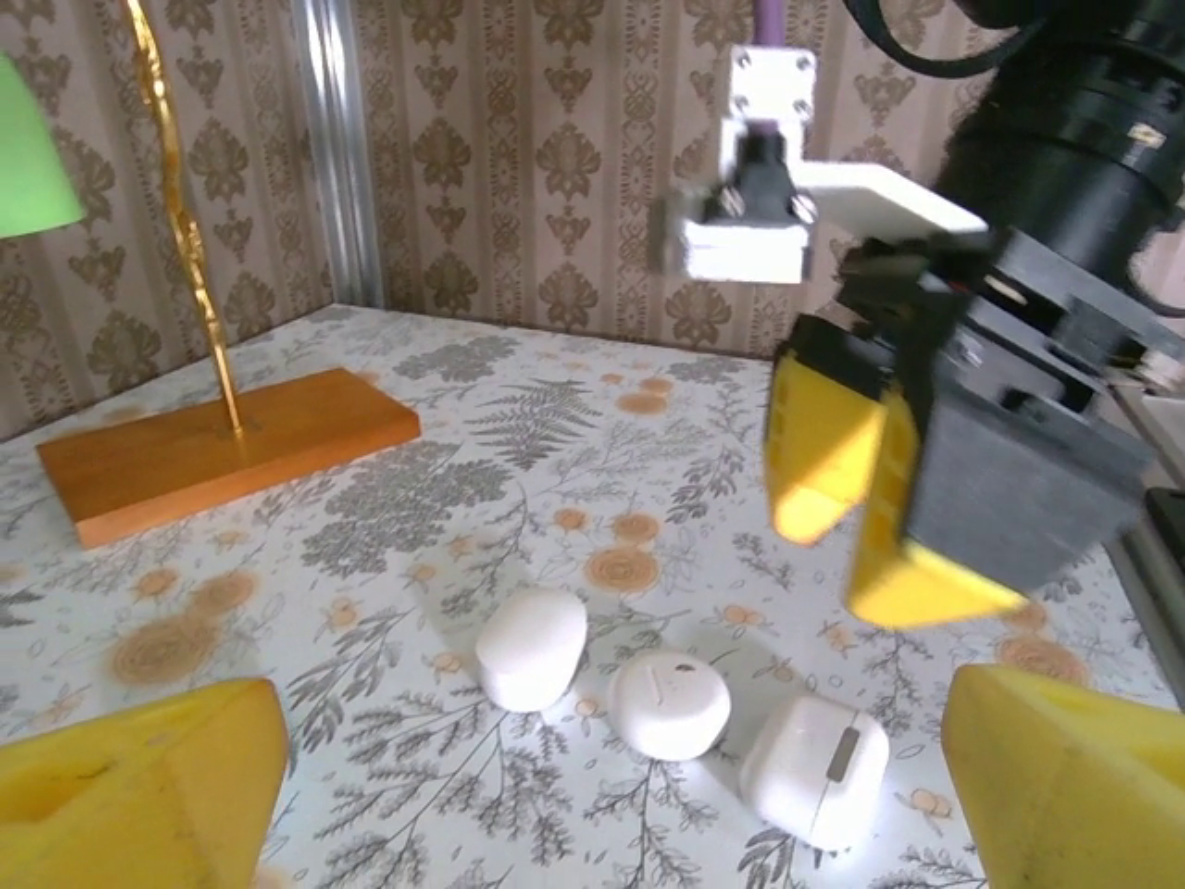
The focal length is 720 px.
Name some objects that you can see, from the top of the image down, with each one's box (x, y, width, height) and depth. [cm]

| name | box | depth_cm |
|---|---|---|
| green lamp with wooden base | [0, 0, 420, 546] | 43.3 |
| white earbud case | [739, 695, 150, 157] | 25.1 |

